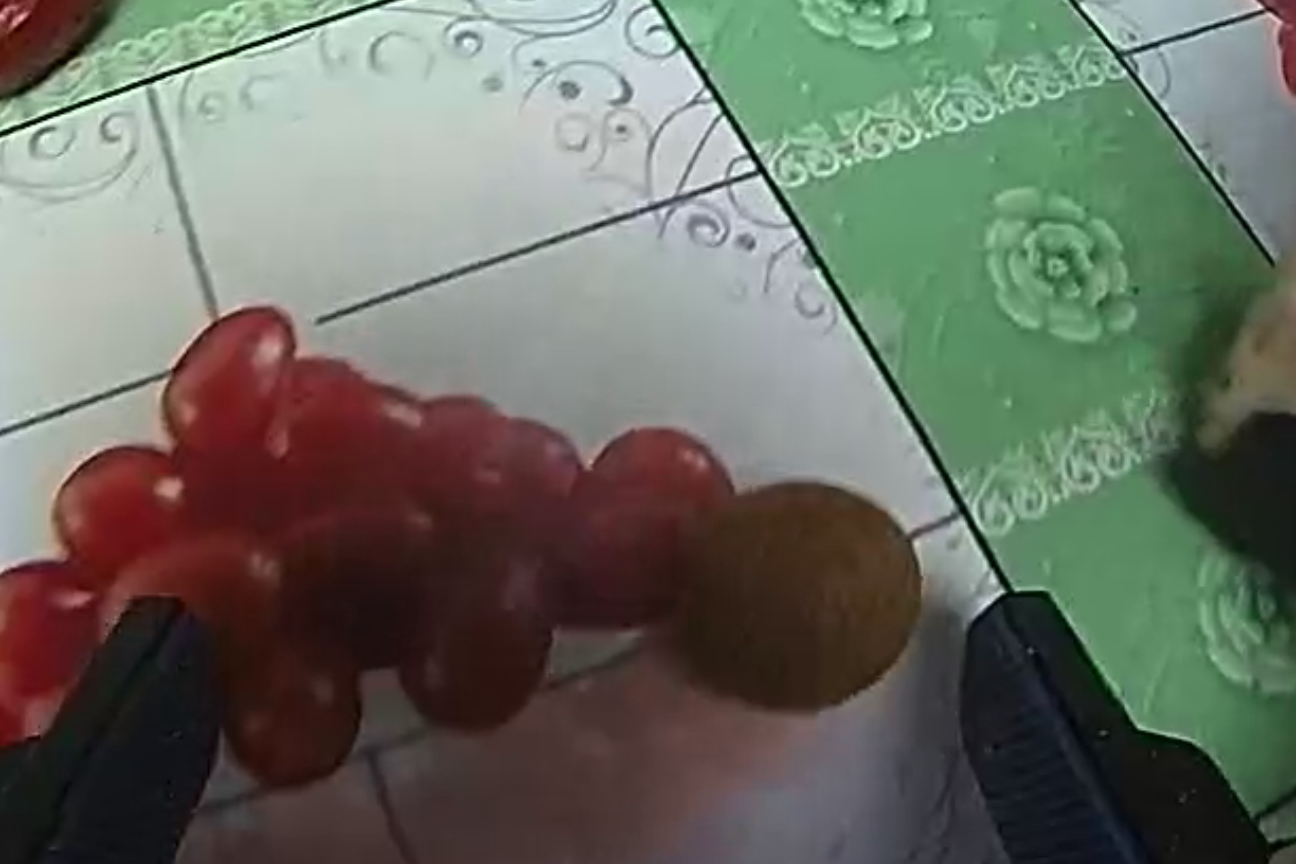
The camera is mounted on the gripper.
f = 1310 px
Would it be false to say the red date is to the right of the brown round fruit seen at (795, 594) from the camera's view?
Options: no | yes
yes
Would rotating the camera to the left push the red date further from the centre of view?
Options: no | yes
no
